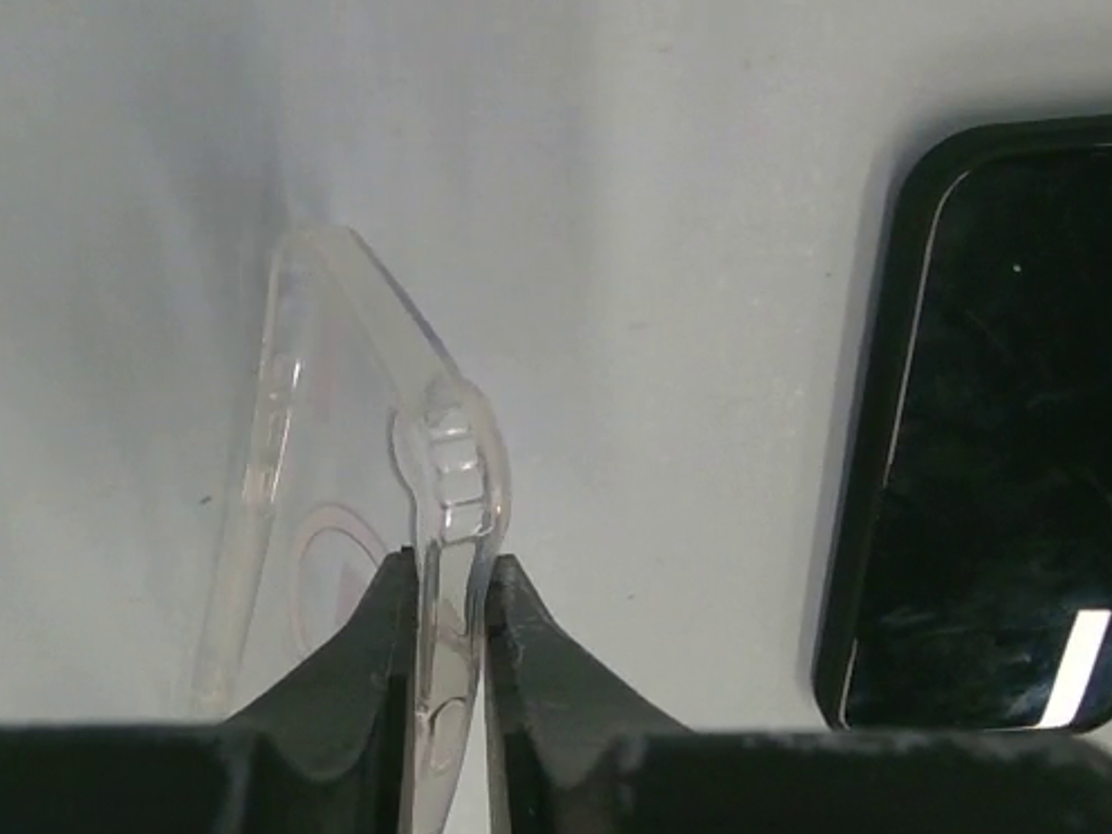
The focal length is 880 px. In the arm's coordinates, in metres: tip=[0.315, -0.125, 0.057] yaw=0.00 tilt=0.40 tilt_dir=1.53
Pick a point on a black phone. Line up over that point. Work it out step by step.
Black phone: pixel (1003, 577)
Going straight down, the gripper lands at: (453, 452)
Error right in the image ≈ 0.125 m
Error up in the image ≈ -0.029 m
Image right, in the arm's axes = (cos(yaw), sin(yaw)) = (cos(0.00), sin(0.00)) = (1.000, 0.000)
Image up, in the arm's axes = (-sin(yaw), cos(yaw)) = (0.000, 1.000)
Move = error right × image right + error up × image up = 0.125 × (1.000, 0.000) + (-0.029) × (0.000, 1.000) = (0.125, -0.029) m
Goal = tip + move = (0.315, -0.125) + (0.125, -0.029) = (0.440, -0.154) m
Distance to move = √(0.125² + (-0.029)²) = 0.128 m
Lined up before moving (within 0.02 m)? 0.128 ≥ 0.02, so no
